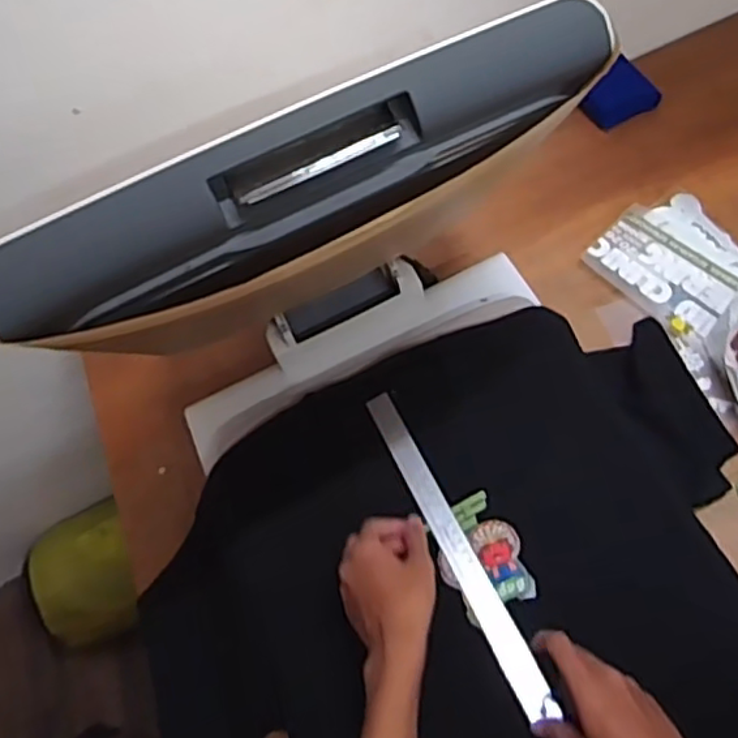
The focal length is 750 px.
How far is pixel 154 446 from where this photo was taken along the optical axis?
0.94m

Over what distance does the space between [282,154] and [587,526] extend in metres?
0.47

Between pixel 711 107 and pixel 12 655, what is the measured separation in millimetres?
1739

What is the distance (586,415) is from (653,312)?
250 mm

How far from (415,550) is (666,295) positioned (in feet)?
1.57

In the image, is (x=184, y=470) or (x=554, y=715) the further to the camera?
(x=184, y=470)

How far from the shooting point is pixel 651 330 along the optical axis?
91.6 cm

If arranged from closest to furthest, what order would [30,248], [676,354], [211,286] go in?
[30,248] → [211,286] → [676,354]

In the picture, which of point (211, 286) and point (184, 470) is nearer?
point (211, 286)

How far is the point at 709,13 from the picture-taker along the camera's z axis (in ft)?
3.60

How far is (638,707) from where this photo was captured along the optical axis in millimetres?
607

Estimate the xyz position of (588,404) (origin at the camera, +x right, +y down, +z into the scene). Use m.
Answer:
(0.222, 0.029, 0.754)

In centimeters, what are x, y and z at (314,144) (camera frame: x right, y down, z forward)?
(-3.3, -14.4, 45.3)

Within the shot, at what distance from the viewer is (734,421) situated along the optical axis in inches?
33.52

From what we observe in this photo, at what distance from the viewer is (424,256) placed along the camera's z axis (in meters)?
0.99

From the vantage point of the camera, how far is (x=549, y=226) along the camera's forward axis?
3.154 feet

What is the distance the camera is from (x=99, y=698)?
1557mm

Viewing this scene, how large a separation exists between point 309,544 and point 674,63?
90.0cm

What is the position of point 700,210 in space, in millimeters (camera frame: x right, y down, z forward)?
(445, -215, 947)

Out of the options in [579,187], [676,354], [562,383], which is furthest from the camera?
[579,187]

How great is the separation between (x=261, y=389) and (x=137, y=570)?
0.823ft

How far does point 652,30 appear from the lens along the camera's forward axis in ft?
3.53
